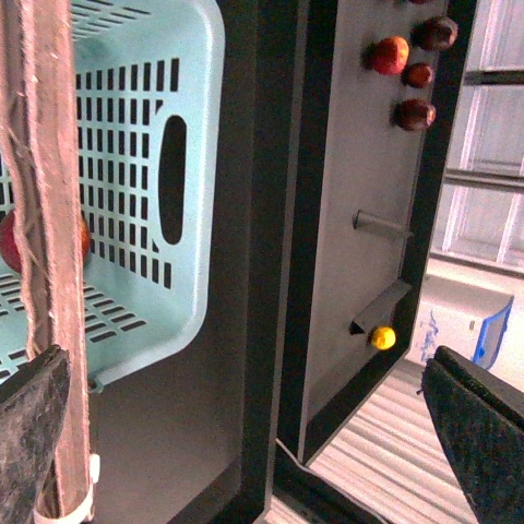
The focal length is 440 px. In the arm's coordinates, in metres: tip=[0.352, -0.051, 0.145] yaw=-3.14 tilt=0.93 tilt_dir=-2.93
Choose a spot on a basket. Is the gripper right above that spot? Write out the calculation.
Basket: at (204, 76)
Going straight down, the gripper lands at: (45, 276)
Error right in the picture ≈ 0.211 m
Error up in the picture ≈ 0.077 m
Picture right, in the arm's axes = (cos(yaw), sin(yaw)) = (cos(-3.14), sin(-3.14)) = (-1.000, -0.002)
Picture up, in the arm's axes = (-sin(yaw), cos(yaw)) = (0.002, -1.000)
Move = error right × picture right + error up × picture up = 0.211 × (-1.000, -0.002) + 0.077 × (0.002, -1.000) = (-0.211, -0.077) m
Target = tip + move = (0.352, -0.051) + (-0.211, -0.077) = (0.141, -0.128) m
Distance to move = √((-0.211)² + (-0.077)²) = 0.225 m
Lined up (within 0.02 m)? 0.225 ≥ 0.02, so no
